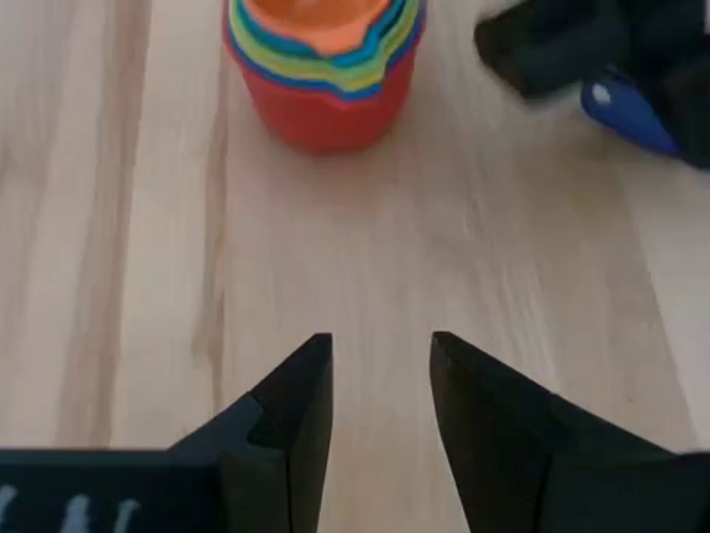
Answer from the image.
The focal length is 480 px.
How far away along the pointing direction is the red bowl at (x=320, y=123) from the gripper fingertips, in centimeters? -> The fingertips would draw even with the red bowl at (x=320, y=123) after a forward move of 11.4cm.
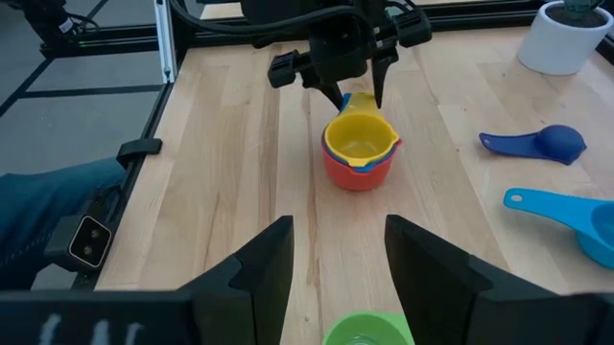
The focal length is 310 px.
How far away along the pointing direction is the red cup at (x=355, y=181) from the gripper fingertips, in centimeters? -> The fingertips would draw even with the red cup at (x=355, y=181) after a forward move of 22.5cm.
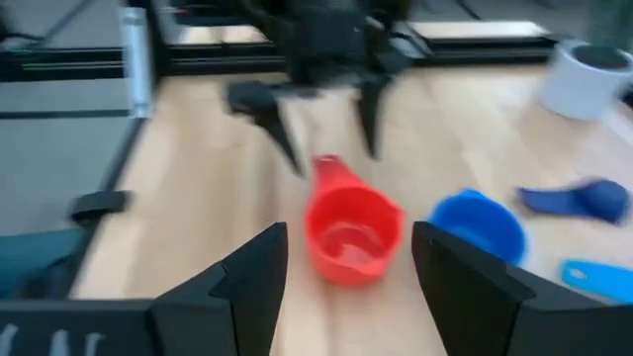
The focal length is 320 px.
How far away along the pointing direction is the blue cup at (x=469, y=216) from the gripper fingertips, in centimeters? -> The fingertips would draw even with the blue cup at (x=469, y=216) after a forward move of 17.5cm.
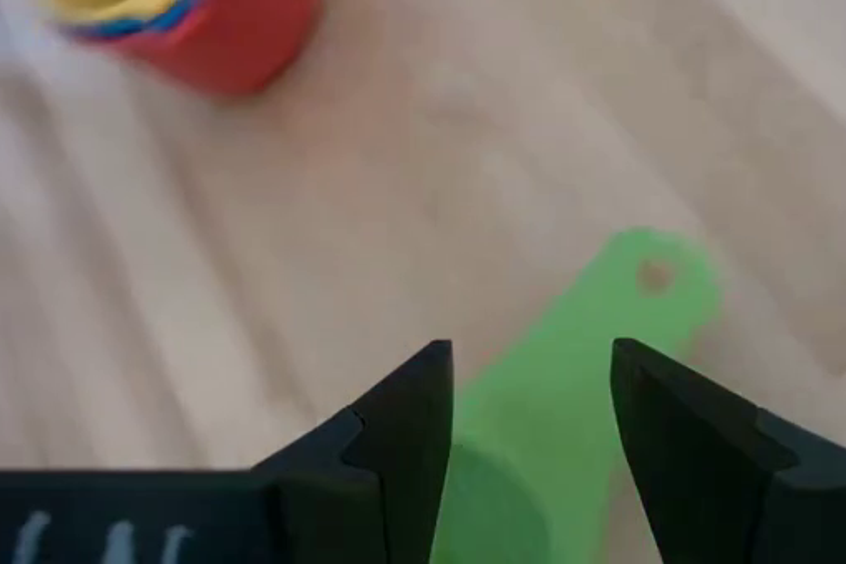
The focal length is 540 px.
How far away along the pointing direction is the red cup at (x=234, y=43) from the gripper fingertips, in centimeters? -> The fingertips would draw even with the red cup at (x=234, y=43) after a forward move of 10.1cm.
